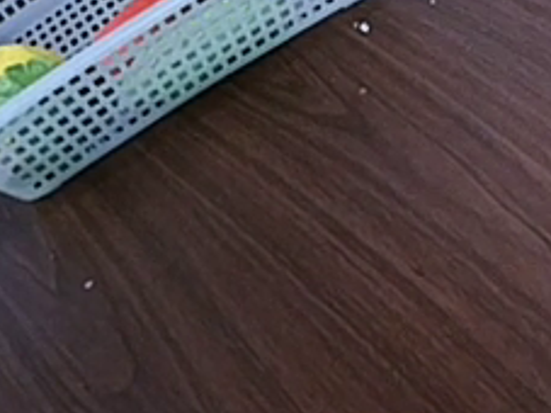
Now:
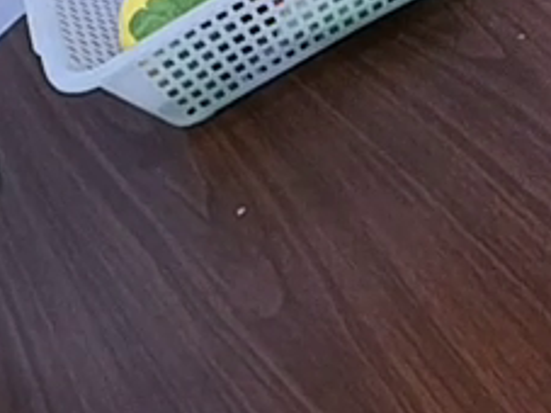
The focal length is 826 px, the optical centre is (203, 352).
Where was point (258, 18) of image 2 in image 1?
[96, 90]
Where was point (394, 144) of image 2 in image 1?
[237, 209]
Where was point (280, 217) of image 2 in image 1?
[127, 289]
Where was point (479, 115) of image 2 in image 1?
[321, 174]
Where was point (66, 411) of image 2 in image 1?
out of view
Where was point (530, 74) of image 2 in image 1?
[371, 128]
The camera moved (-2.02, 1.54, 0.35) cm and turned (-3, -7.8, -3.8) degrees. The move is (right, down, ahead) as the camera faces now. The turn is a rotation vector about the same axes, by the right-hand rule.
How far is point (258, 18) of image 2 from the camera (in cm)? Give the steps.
In image 1: (96, 90)
Lens distortion: too large to triangulate
Depth by eye ≈ 44.6 cm
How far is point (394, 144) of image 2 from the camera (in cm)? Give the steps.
In image 1: (237, 209)
Lens distortion: too large to triangulate
Depth by eye ≈ 45.3 cm
